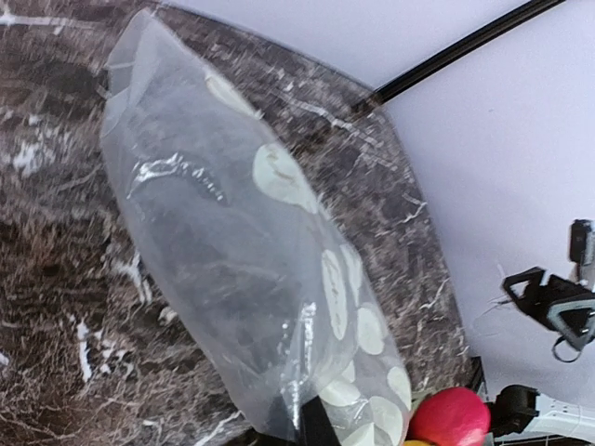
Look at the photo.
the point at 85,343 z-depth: 17.0 centimeters
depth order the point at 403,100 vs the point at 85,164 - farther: the point at 403,100
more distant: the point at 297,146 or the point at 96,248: the point at 297,146
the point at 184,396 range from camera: 20.2 centimeters
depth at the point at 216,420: 21.0 centimeters
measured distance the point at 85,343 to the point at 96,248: 6.7 centimeters
